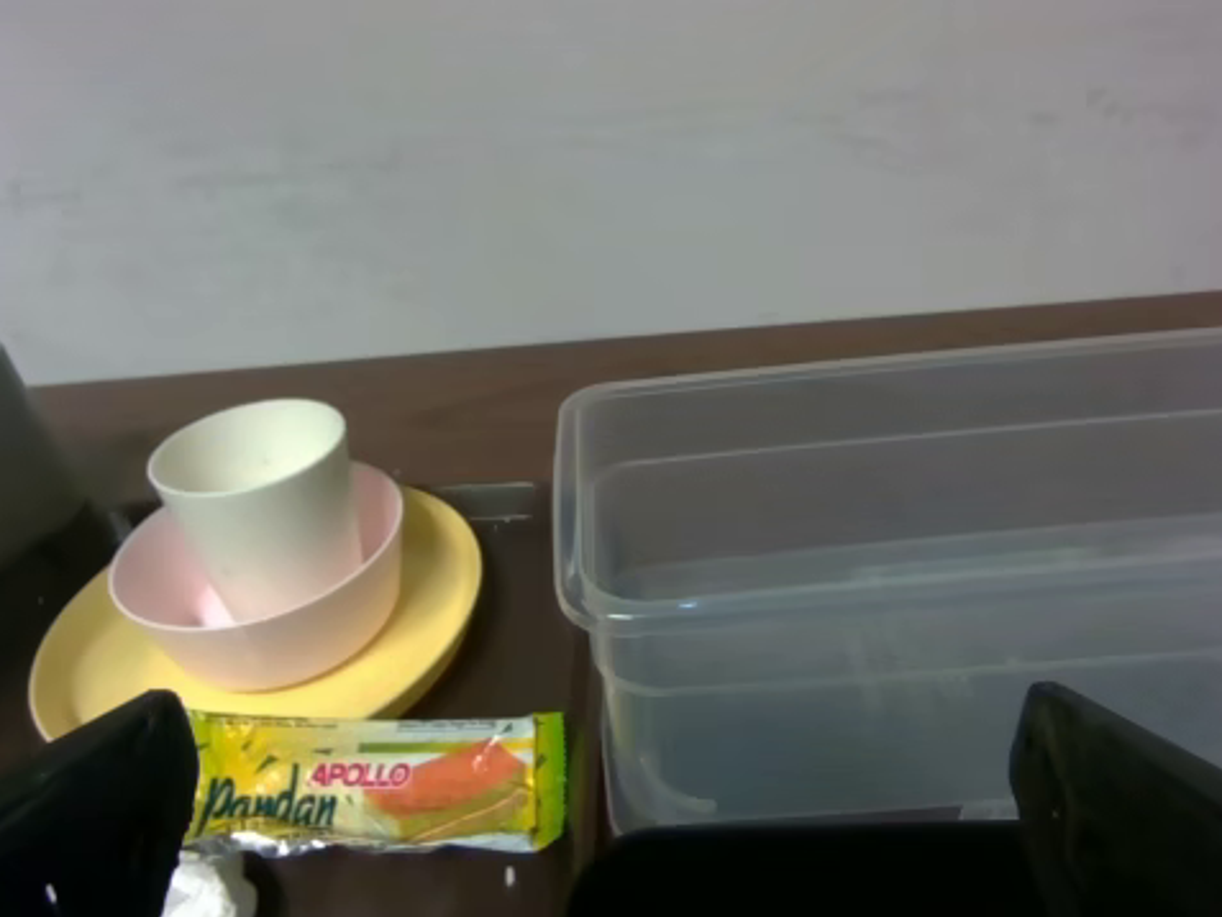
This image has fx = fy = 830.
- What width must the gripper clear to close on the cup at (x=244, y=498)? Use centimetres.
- 6.4 cm.
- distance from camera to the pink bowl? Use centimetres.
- 31.4 cm.
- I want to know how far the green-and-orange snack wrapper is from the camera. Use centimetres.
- 26.9 cm.
